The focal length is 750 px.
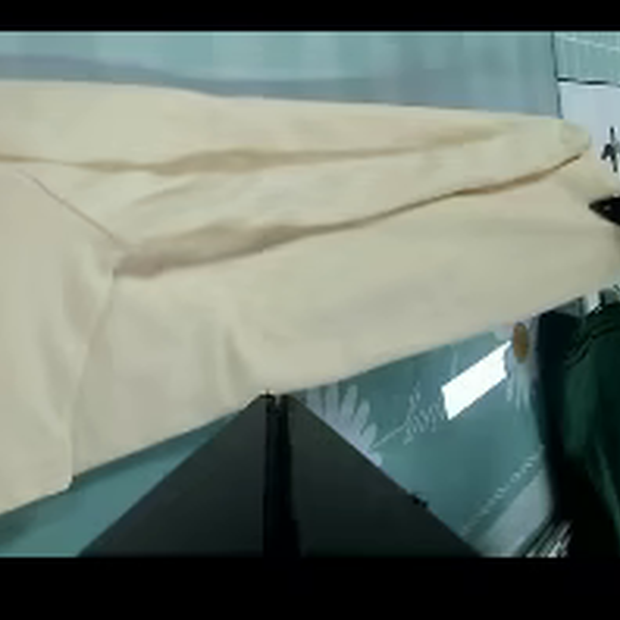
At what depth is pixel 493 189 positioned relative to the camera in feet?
2.12

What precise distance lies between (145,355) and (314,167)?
17.5 centimetres

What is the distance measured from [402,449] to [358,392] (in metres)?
0.07

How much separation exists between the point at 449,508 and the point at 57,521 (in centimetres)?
34.4

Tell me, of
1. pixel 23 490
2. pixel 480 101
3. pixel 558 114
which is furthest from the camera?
pixel 558 114

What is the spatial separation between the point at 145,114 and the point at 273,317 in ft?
0.43

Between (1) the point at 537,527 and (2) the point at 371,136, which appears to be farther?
(1) the point at 537,527

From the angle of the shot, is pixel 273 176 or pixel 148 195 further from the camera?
pixel 273 176

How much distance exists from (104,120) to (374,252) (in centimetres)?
22.1

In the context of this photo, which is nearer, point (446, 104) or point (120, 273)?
point (120, 273)

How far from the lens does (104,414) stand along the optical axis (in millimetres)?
330

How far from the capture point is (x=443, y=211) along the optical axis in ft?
1.91

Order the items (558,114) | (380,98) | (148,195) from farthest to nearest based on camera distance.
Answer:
(558,114)
(380,98)
(148,195)

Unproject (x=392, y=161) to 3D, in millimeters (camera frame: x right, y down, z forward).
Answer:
(58, -104, 529)

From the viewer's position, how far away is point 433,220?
1.870 ft

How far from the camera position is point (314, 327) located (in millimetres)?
449

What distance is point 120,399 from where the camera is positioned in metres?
0.34

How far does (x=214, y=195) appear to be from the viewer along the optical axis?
1.283 feet

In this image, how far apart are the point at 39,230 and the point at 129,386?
3.21 inches

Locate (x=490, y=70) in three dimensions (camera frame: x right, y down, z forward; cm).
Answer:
(16.0, -21.4, 67.4)

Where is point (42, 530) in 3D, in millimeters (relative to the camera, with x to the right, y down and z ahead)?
(-109, 90, 303)

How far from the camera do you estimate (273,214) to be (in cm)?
42.5

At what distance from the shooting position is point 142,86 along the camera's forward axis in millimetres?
356
